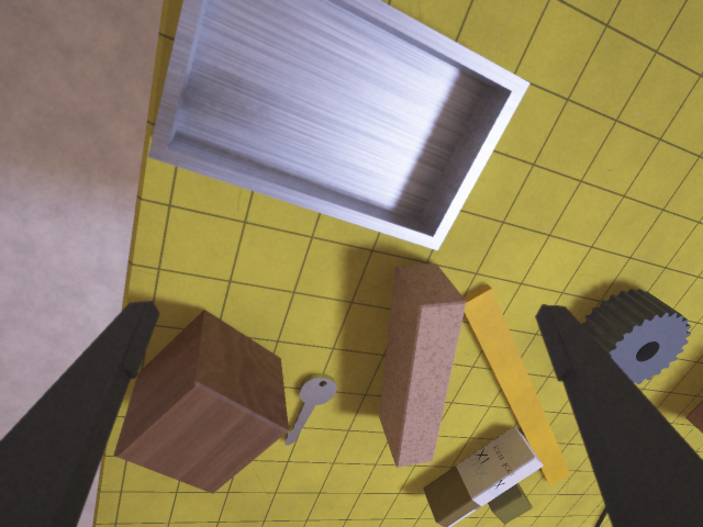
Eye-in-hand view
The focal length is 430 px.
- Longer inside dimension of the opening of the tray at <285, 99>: 101 millimeters
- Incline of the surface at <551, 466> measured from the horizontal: 0°
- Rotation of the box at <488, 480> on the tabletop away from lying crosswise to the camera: 39°
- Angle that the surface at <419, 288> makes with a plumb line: 0°
